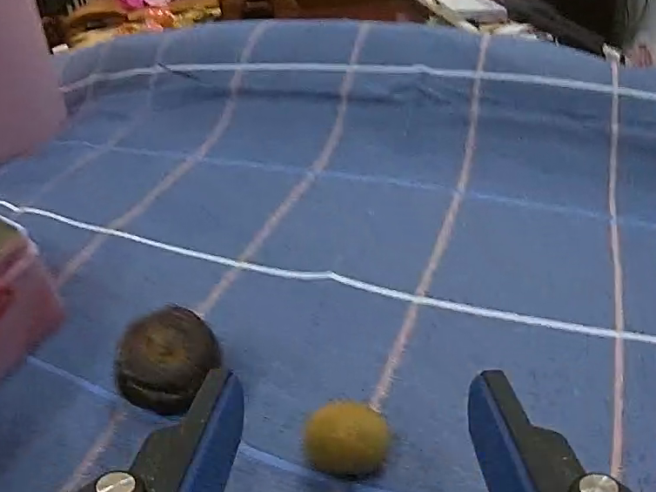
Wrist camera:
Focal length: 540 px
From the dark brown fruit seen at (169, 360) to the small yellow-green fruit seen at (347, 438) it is 0.07 metres.
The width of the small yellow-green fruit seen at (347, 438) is 0.03 metres.
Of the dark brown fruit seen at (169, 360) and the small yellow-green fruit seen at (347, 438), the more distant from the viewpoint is the dark brown fruit.
